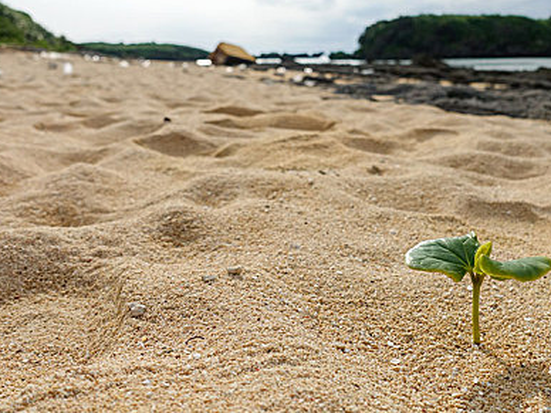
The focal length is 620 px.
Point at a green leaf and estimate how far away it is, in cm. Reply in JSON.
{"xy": [516, 267], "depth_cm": 33.3}
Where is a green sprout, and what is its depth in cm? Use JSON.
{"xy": [473, 266], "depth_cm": 34.7}
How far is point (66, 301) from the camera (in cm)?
39.9
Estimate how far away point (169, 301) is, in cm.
38.0
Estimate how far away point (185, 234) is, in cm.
46.4
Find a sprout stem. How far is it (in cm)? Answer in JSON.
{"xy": [476, 307], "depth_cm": 35.9}
